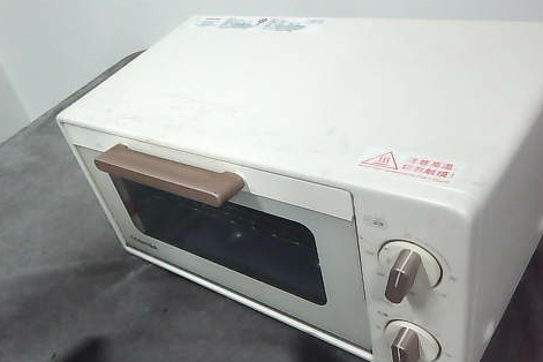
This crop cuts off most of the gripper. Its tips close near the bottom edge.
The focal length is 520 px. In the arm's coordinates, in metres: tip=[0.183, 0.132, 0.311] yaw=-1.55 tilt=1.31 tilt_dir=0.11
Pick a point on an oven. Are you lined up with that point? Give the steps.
Oven: at (338, 90)
Where the gripper would land, going straight down: below the image
Gap right in the image ≈ 0.081 m
Gap up in the image ≈ 0.274 m
Image right, in the arm's axes = (cos(yaw), sin(yaw)) = (cos(-1.55), sin(-1.55)) = (0.021, -1.000)
Image up, in the arm's axes = (-sin(yaw), cos(yaw)) = (1.000, 0.021)
Move = gap right · image right + gap up · image up = 0.081 · (0.021, -1.000) + 0.274 · (1.000, 0.021) = (0.276, -0.075) m
Goal = tip + move = (0.183, 0.132) + (0.276, -0.075) = (0.459, 0.057) m
Length of the move = √(0.276² + (-0.075)²) = 0.286 m
Lined up (within 0.02 m)? 0.286 ≥ 0.02, so no
